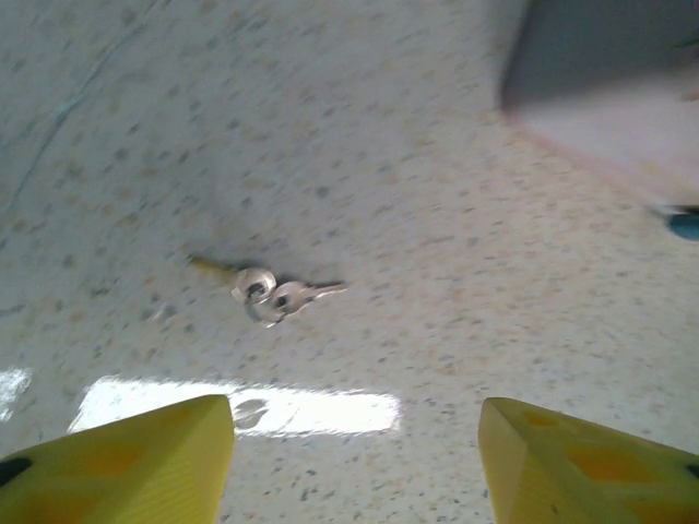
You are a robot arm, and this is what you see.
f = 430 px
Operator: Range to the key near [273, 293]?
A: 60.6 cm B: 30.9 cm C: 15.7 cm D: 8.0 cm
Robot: C
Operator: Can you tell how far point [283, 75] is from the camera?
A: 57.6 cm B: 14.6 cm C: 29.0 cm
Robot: B
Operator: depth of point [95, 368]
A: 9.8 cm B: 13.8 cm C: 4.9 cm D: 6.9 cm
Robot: B
